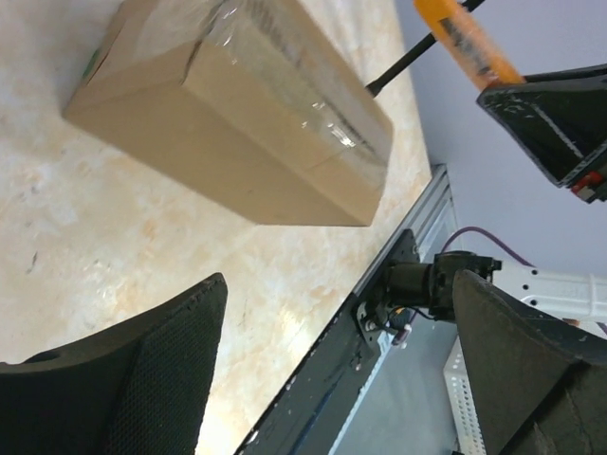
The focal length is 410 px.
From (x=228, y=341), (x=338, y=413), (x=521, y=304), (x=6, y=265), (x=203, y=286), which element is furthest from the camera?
(x=338, y=413)

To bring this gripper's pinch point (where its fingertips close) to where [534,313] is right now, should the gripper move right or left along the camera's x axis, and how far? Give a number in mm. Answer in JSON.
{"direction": "right", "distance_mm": 44}

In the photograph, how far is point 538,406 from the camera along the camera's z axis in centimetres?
8.1

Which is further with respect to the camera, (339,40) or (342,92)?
(339,40)

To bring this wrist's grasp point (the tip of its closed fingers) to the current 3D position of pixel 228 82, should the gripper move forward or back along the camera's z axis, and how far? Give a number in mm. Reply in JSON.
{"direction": "forward", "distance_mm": 49}

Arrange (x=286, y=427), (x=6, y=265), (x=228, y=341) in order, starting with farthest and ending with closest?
(x=286, y=427)
(x=228, y=341)
(x=6, y=265)

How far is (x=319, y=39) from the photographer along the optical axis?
25.1 centimetres

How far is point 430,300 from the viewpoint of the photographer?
1.674 ft

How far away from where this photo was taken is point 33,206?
0.246m

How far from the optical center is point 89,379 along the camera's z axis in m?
0.070

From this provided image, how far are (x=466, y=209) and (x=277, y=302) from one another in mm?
547

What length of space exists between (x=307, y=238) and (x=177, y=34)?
274 millimetres

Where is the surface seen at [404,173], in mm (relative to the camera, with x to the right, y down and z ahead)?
(162, -86, 643)

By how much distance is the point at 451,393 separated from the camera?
776 mm

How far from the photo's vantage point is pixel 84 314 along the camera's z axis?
26.8 cm

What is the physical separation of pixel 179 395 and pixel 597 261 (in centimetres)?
83.1

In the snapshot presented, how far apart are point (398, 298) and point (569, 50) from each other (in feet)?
1.472

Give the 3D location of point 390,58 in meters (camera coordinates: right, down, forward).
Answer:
(0.130, -0.253, 0.600)

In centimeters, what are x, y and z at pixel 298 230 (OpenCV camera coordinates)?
(-0.4, 0.3, 43.4)

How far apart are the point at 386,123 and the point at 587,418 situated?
0.280 m

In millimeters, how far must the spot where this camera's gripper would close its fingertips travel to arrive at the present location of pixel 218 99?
107

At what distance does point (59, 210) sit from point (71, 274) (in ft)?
0.128

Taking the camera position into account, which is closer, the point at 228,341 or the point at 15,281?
the point at 15,281

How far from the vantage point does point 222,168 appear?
266mm

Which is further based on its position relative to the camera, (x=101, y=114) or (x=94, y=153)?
(x=94, y=153)

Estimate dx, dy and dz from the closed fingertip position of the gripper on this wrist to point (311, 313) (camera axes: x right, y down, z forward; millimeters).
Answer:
(-4, 75, 304)

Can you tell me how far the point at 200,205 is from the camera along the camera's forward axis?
1.102 ft
